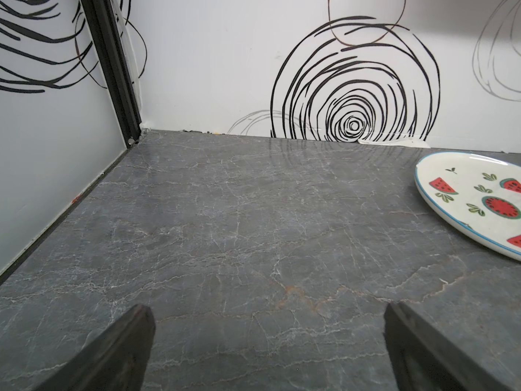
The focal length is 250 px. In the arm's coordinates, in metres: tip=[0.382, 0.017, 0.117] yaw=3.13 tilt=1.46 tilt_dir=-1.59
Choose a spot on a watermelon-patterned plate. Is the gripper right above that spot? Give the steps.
Watermelon-patterned plate: at (513, 210)
Going straight down, the gripper lands: below the image
Offset right in the image ≈ 0.318 m
Offset up in the image ≈ 0.187 m
Image right, in the arm's axes = (cos(yaw), sin(yaw)) = (cos(3.13), sin(3.13)) = (-1.000, 0.012)
Image up, in the arm's axes = (-sin(yaw), cos(yaw)) = (-0.012, -1.000)
Move = offset right × image right + offset up × image up = 0.318 × (-1.000, 0.012) + 0.187 × (-0.012, -1.000) = (-0.320, -0.183) m
Target = tip + move = (0.382, 0.017) + (-0.320, -0.183) = (0.062, -0.166) m
Distance to move = √((-0.320)² + (-0.183)²) = 0.369 m
Lined up (within 0.02 m)? 0.369 ≥ 0.02, so no
